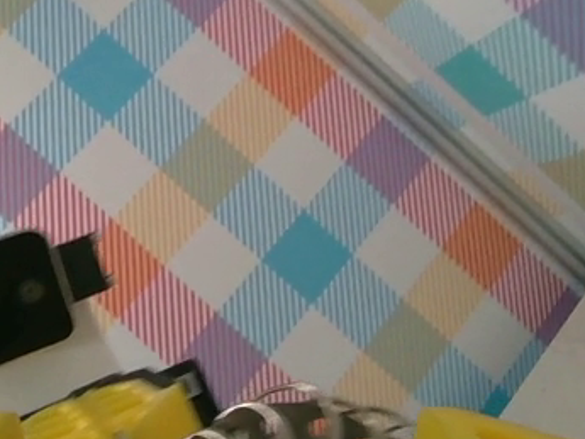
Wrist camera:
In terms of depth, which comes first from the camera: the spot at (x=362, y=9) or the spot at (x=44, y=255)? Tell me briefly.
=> The spot at (x=44, y=255), it seems.
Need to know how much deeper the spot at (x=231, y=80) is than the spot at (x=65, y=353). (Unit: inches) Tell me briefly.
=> 25.4 inches farther.
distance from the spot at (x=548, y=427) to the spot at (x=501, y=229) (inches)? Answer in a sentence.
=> I'd say 11.1 inches.
